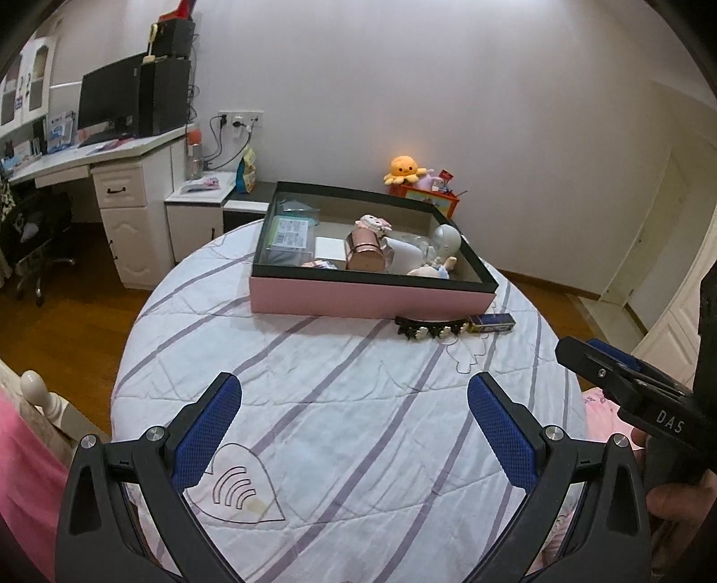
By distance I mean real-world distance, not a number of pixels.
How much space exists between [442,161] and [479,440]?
1506 mm

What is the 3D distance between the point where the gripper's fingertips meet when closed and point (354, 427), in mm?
101

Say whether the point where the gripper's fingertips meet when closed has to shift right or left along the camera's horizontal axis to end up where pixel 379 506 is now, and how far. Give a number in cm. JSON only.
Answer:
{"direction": "right", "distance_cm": 2.0}

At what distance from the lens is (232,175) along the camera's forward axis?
4.109 ft

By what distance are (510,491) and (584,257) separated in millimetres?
2672

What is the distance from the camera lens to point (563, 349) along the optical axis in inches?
5.15

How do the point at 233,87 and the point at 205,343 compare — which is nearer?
the point at 205,343

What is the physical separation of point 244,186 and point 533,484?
55.04 inches

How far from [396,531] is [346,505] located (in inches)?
1.68

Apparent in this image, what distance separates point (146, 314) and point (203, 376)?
4.32 inches

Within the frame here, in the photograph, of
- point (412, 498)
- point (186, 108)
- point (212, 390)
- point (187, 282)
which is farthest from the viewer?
point (186, 108)

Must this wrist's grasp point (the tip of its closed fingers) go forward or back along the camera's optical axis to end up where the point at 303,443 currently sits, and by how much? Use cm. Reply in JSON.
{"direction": "forward", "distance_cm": 5.2}

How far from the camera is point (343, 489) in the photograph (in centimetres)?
16.1

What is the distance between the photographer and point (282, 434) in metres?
0.185

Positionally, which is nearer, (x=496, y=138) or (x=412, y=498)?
(x=412, y=498)

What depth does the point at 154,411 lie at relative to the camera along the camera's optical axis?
6.49 inches

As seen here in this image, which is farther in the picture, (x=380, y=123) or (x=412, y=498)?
(x=380, y=123)

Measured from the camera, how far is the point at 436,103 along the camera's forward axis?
1141 mm

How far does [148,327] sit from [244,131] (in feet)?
4.346

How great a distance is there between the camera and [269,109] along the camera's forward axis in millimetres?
1120

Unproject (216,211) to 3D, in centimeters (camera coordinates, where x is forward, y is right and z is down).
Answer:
(107.3, -59.6, -36.6)

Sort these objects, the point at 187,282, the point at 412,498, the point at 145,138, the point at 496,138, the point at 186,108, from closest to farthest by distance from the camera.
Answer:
the point at 412,498, the point at 187,282, the point at 145,138, the point at 186,108, the point at 496,138

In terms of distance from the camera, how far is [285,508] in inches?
5.56

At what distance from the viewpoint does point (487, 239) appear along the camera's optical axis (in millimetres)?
1716

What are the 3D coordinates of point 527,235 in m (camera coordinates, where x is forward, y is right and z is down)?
(1.702, 1.292, -0.437)

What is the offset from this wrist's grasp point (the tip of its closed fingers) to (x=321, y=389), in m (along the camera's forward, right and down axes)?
(0.093, -0.025, 0.045)

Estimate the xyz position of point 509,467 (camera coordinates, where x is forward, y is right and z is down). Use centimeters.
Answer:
(6.6, 5.1, 5.6)
